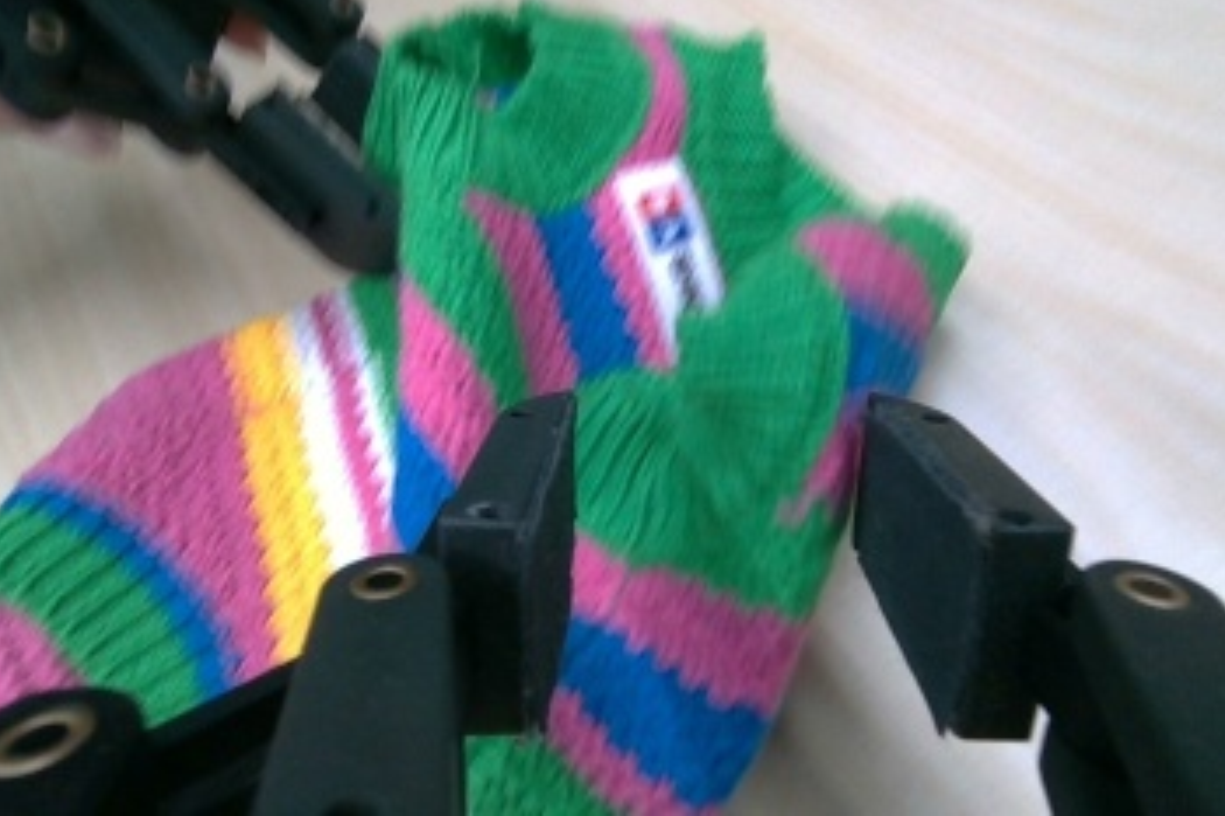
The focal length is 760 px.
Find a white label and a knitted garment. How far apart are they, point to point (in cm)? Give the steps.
White label: at (652, 190), depth ≈ 15.9 cm
Knitted garment: at (645, 267), depth ≈ 15.6 cm
Offset in the image plane ≈ 1.7 cm
Depth offset = 15.9 - 15.6 = 0.3 cm
Distance = sqrt(offset in the image plane^2 + depth offset^2) = sqrt(1.7^2 + 0.3^2) = 1.7 cm
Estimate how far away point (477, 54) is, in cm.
16.2
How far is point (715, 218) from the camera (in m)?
0.162
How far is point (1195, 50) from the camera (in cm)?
17.6
